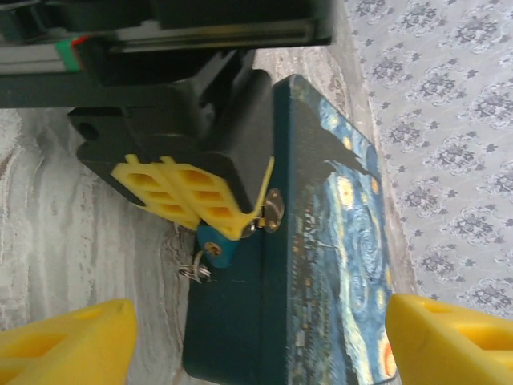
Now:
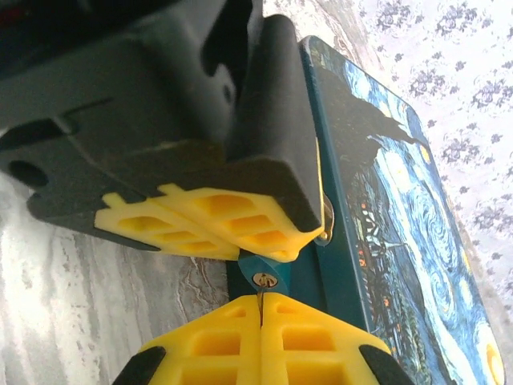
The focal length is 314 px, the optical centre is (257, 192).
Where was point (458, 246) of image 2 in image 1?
[384, 264]
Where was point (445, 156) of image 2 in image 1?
[408, 200]
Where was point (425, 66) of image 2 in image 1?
[405, 119]
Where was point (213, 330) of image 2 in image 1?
moved
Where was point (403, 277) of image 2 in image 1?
[327, 270]
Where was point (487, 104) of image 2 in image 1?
[450, 163]
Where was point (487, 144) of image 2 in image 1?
[444, 197]
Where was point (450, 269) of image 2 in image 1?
[370, 278]
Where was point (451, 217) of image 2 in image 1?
[385, 241]
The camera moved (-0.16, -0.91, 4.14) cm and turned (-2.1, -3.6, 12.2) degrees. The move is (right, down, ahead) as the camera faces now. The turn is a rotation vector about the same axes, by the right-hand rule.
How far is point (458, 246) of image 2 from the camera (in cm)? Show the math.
Same point in image 1: (384, 264)
Lens distortion: small
With the camera's turn undone = (384, 264) rotated by (2.1, 3.6, -12.2) degrees = (418, 223)
Shift in x = 418 − 458 = -40 px
Pixels from centre = 418 − 257 = 161 px
Depth = (focal length × move right − pixels from centre × move ahead) ÷ shift = (314 × (-0.16) − 161 × 4.14) ÷ (-40) = (-50.24 − 666.54) ÷ (-40) = -716.78 ÷ (-40) = 17.9 cm
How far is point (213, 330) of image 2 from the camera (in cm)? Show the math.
Same point in image 1: it moved, so can't triangulate
Depth ≈ 7.1 cm
